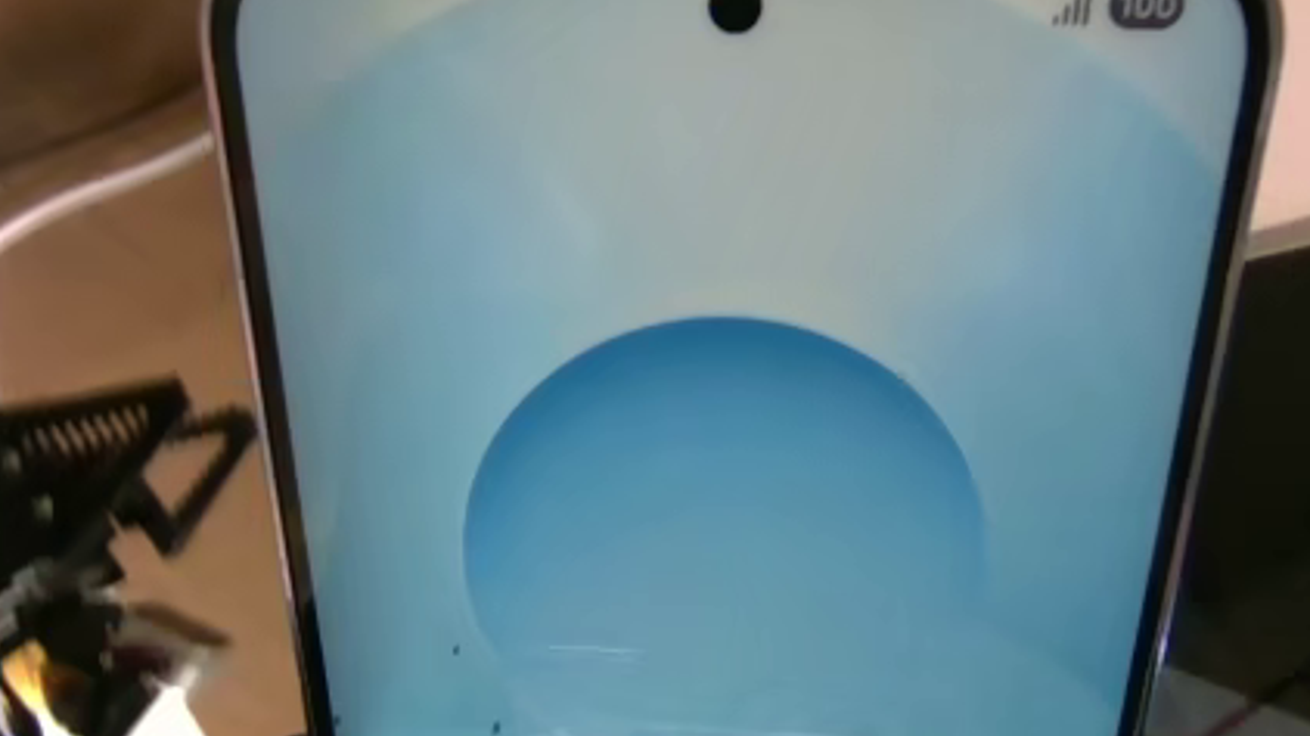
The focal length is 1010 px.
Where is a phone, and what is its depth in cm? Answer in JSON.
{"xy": [743, 197], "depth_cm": 7.2}
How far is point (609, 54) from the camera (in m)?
0.069
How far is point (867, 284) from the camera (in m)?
0.074
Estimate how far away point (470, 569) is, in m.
0.082
